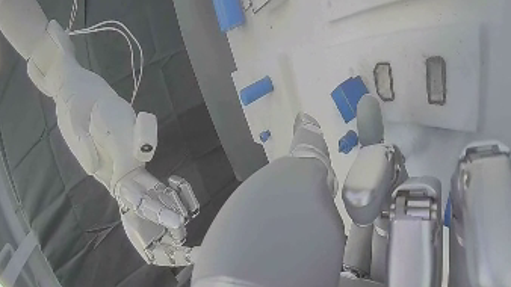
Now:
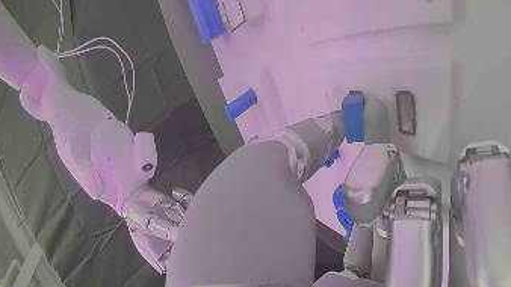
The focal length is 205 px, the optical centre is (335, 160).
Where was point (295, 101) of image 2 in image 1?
[314, 87]
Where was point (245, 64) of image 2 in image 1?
[262, 53]
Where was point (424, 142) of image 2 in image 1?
[452, 112]
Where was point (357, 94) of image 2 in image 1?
[385, 65]
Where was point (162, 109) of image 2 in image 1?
[169, 112]
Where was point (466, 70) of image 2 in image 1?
[493, 34]
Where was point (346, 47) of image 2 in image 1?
[374, 21]
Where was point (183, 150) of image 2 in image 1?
[187, 155]
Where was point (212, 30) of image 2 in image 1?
[231, 18]
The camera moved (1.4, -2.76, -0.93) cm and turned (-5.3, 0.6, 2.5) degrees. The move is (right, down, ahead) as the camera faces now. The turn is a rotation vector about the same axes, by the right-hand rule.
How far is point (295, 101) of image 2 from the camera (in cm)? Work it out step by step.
In image 1: (314, 87)
Lens distortion: too large to triangulate
Depth by eye ≈ 20.0 cm
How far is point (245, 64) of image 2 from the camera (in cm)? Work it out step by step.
In image 1: (262, 53)
Lens distortion: too large to triangulate
Depth by eye ≈ 23.0 cm
